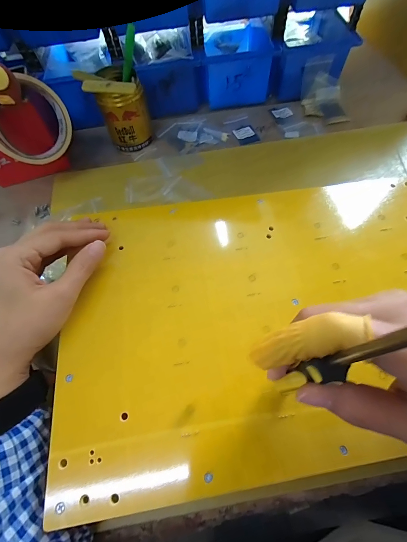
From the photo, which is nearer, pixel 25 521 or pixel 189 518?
pixel 25 521

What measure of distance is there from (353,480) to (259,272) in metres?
0.19

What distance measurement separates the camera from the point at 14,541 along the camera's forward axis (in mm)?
160

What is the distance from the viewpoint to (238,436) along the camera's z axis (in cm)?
19.1

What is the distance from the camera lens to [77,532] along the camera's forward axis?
0.18 m

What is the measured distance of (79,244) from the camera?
0.23 meters

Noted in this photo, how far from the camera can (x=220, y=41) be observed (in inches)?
18.81

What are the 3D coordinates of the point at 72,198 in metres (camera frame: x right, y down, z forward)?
(-0.178, -0.099, 0.364)

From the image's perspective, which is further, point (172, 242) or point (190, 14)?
point (190, 14)

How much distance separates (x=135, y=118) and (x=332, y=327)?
0.36 metres

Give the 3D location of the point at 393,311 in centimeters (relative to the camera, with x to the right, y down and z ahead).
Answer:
(8.7, 1.9, 12.2)

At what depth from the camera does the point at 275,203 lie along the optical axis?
0.29 metres

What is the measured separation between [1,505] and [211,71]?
19.91 inches

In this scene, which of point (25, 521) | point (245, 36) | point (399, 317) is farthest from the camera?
point (245, 36)

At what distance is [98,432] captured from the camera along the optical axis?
0.616 feet

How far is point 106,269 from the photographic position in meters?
0.25

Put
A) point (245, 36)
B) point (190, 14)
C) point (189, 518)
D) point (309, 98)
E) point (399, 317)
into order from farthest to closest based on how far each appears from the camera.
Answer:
point (245, 36) > point (309, 98) > point (190, 14) > point (189, 518) > point (399, 317)

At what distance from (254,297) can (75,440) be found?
0.17 metres

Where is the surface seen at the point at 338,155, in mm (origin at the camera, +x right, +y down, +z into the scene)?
(194, -166, 383)

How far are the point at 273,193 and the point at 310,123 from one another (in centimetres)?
21.1

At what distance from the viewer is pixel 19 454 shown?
179mm

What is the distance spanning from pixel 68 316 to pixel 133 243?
88 mm

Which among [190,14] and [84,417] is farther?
[190,14]
